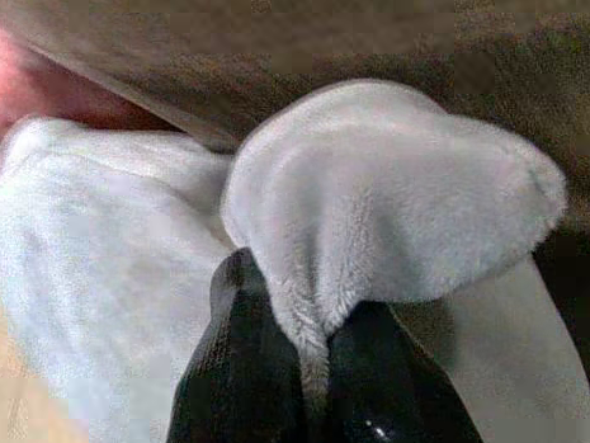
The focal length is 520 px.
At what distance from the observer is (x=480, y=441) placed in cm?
6.3

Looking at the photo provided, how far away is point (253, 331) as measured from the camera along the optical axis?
64 mm

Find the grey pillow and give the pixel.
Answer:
(99, 286)

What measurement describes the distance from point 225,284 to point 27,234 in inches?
6.39

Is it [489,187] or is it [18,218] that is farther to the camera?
[18,218]

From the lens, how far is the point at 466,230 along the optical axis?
67 mm

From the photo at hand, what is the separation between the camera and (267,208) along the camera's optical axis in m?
0.07

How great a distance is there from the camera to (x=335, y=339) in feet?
0.21

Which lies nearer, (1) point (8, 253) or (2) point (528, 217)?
(2) point (528, 217)

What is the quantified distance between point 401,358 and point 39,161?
204 millimetres

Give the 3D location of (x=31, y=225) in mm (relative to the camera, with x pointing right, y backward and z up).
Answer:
(-109, -203, -2)

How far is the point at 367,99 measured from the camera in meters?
0.11

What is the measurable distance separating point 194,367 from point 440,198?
0.04 metres

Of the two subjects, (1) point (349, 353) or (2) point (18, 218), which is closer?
(1) point (349, 353)

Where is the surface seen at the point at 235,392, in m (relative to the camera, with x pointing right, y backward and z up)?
(-0.007, -0.059, -0.020)

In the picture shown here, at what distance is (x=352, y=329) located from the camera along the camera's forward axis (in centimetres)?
6.5

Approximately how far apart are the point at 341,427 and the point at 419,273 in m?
0.02

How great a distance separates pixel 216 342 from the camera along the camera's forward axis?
6.5 centimetres
